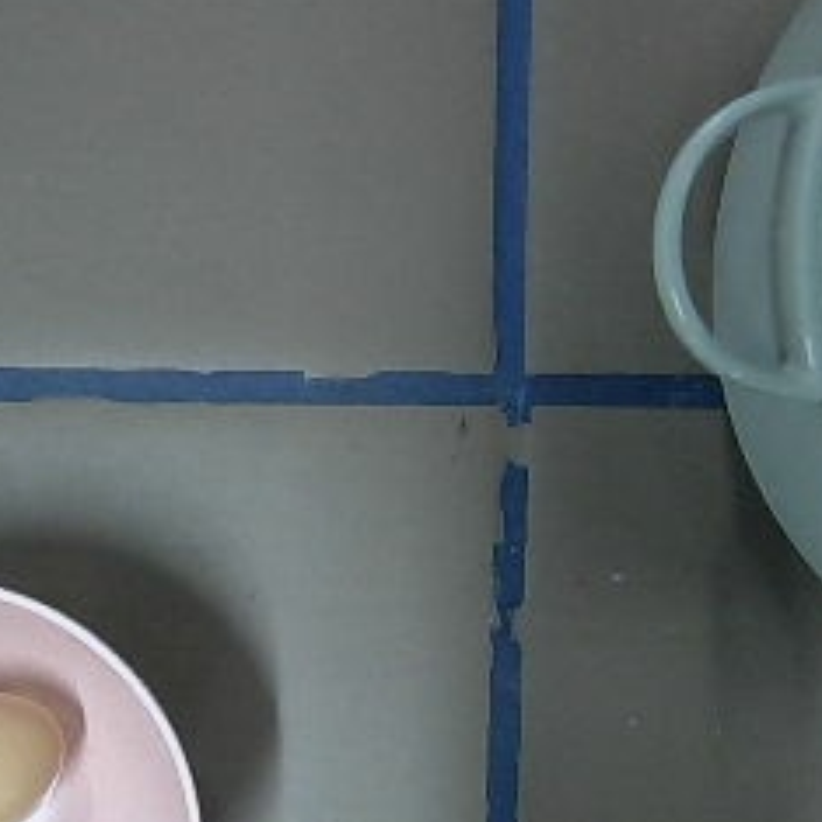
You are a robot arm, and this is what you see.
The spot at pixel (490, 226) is 0.0 cm above the table.
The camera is 49.7 cm above the table.
